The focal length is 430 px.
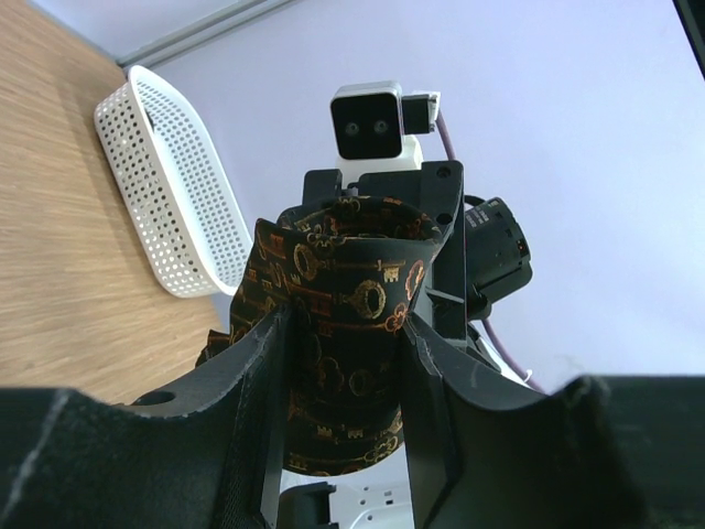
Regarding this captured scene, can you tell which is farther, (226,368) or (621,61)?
(621,61)

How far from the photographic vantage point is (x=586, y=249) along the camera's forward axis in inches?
29.50

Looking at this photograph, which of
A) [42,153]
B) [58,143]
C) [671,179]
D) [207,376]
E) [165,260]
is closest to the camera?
[207,376]

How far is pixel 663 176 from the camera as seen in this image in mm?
729

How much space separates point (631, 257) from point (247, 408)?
831 mm

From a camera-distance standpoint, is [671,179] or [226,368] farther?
[671,179]

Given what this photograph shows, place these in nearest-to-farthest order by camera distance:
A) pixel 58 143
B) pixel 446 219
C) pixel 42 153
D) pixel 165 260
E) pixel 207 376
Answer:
pixel 207 376 < pixel 446 219 < pixel 42 153 < pixel 58 143 < pixel 165 260

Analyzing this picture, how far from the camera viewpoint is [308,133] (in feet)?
2.610

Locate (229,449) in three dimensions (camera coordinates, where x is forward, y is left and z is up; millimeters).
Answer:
(67, 19, -28)

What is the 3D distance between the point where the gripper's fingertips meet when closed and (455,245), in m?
0.106

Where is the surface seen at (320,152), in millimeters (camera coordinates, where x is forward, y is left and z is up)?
(796, 62, 210)

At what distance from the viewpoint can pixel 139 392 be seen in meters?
0.481

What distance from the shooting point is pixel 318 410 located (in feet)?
0.439

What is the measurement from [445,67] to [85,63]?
582mm

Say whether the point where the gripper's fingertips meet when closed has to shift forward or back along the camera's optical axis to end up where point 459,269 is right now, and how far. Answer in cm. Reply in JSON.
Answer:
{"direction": "forward", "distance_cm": 8.0}

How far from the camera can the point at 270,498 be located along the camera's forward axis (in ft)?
0.324

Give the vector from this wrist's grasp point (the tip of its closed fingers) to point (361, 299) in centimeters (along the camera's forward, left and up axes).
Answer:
(-2.7, -0.6, 0.9)

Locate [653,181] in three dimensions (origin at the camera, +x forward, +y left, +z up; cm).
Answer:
(73.1, -51.3, 14.6)

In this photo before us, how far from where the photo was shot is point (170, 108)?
2.384 ft

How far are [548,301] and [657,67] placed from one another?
43.6cm

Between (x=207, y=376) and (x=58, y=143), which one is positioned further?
(x=58, y=143)

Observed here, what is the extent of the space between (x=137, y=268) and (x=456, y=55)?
2.067ft

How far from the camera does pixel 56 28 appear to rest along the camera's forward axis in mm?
606

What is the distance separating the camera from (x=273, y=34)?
2.576 ft

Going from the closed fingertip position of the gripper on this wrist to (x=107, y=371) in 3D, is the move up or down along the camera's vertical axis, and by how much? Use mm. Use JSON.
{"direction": "down", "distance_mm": 91}

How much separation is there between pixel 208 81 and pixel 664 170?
0.825 m

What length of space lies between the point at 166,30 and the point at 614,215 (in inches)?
33.31
